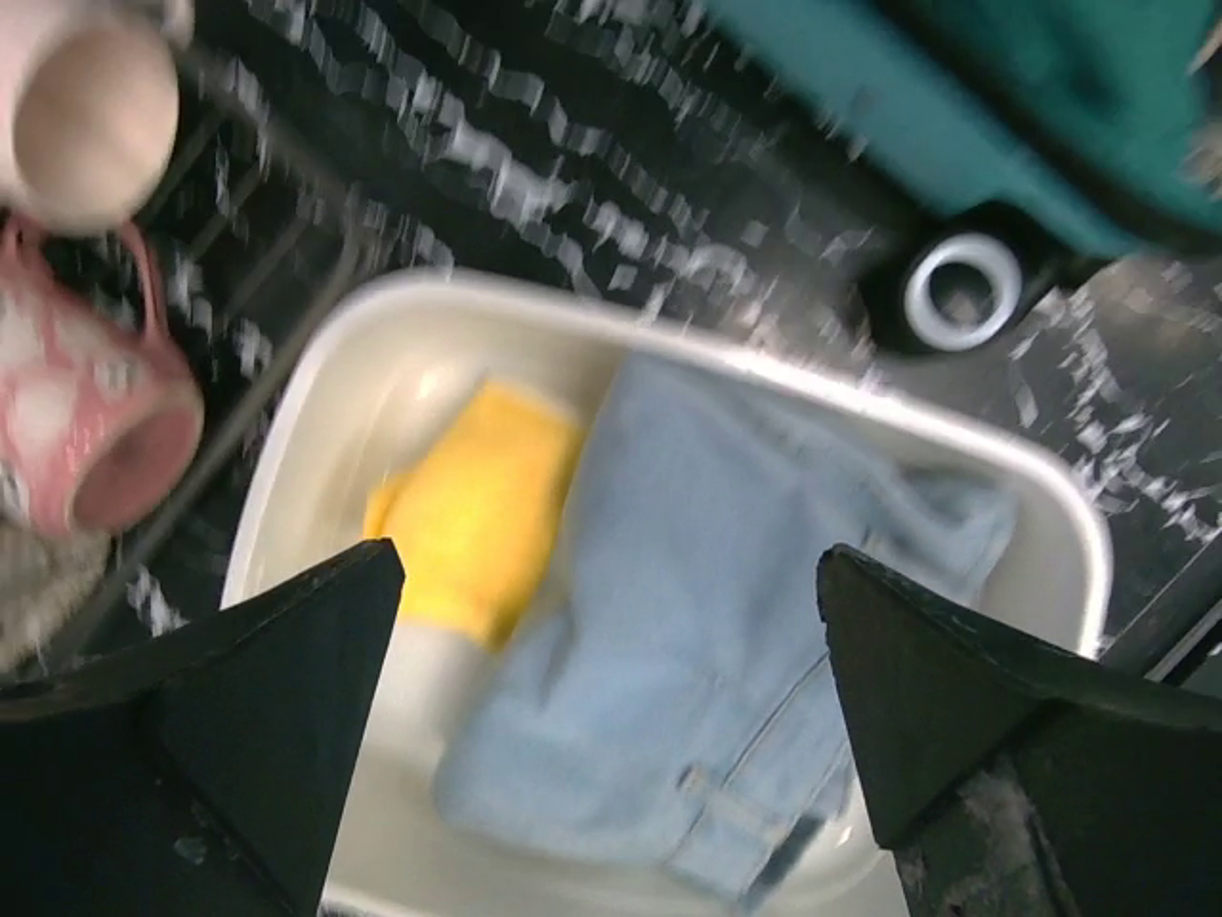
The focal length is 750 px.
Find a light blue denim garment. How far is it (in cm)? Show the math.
Location: (655, 725)
Endpoints: (630, 861), (828, 421)
Apparent size = sqrt((828 - 630)^2 + (861 - 421)^2) = 482 px
Real size: about 22.5 cm
Distance = focal length * real size / apparent size = 750 * 22.5 / 482 = 35.0 cm
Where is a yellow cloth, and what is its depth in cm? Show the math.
Location: (468, 516)
Endpoints: (428, 622), (506, 387)
Apparent size = sqrt((506 - 428)^2 + (622 - 387)^2) = 248 px
Real size: about 11.8 cm
Distance = focal length * real size / apparent size = 750 * 11.8 / 248 = 35.7 cm
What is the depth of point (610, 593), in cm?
32.0
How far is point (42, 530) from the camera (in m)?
0.292
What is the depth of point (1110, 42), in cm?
22.7
